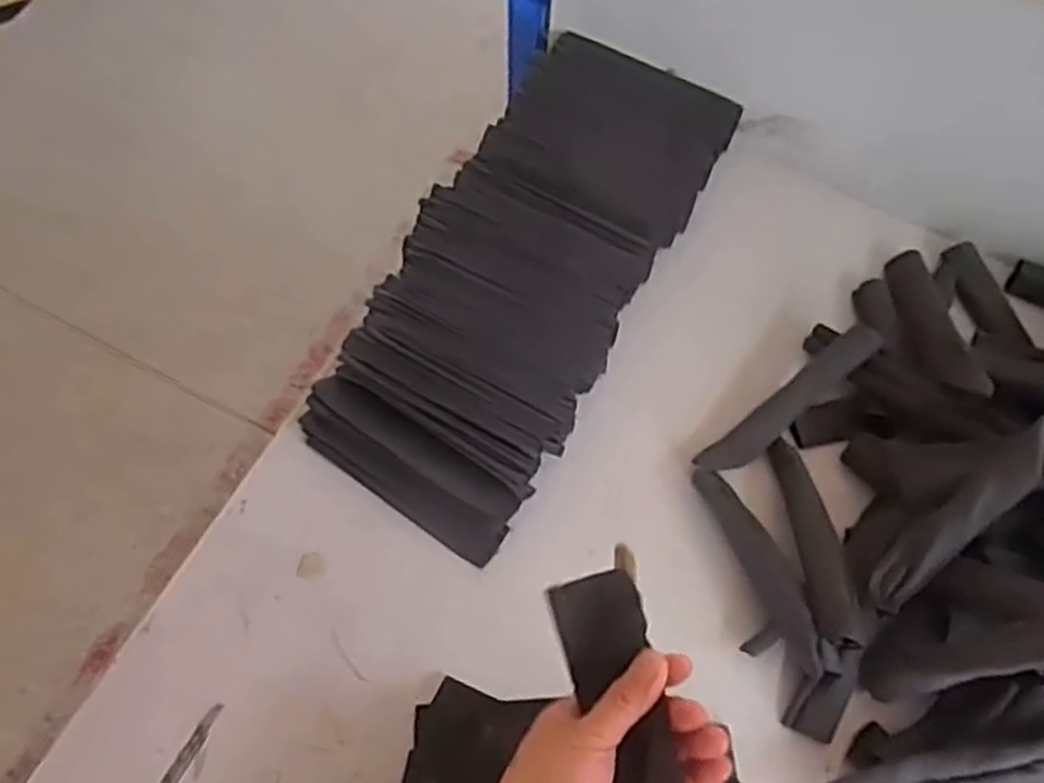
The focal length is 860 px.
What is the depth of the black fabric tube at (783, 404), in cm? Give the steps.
Edge pixels: (712, 471), (876, 332)
True span: about 18.4 cm
Span in the image = sqrt((876 - 712)^2 + (471 - 332)^2) = 215 px
Distance from the camera = focal length * true span / span in the image = 860 * 18.4 / 215 = 73.6 cm
